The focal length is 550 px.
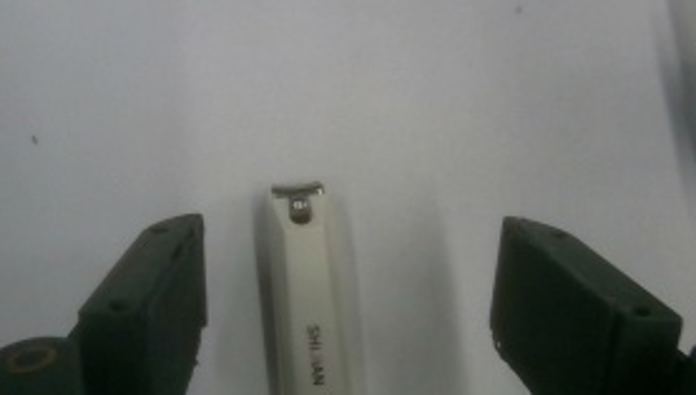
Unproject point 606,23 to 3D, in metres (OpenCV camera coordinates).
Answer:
(0.063, -0.042, 0.140)

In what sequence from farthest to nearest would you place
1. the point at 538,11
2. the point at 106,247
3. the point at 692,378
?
the point at 538,11
the point at 106,247
the point at 692,378

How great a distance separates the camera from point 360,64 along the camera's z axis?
0.129m

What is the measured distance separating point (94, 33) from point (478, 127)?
0.091 metres

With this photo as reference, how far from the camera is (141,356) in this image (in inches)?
2.44

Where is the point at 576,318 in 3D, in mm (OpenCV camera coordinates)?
(30, 16, 74)

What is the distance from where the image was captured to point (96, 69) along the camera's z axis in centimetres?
11.9

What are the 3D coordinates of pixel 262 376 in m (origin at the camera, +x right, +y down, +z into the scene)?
(-0.018, 0.038, 0.114)

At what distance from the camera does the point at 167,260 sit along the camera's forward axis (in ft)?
0.244

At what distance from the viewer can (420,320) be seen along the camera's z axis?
0.121m

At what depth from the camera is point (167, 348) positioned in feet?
0.231

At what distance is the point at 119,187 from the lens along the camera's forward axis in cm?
11.6

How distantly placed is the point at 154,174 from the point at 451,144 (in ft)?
0.221

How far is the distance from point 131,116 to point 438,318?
8.1cm

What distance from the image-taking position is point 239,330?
11.5 centimetres

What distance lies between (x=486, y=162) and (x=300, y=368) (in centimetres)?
6.3

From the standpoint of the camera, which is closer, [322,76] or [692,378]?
[692,378]

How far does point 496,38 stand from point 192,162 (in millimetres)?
77

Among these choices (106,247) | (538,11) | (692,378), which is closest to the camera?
(692,378)

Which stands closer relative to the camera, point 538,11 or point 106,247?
point 106,247

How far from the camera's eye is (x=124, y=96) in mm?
119

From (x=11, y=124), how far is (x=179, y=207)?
0.136 feet

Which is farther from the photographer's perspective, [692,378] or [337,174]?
[337,174]
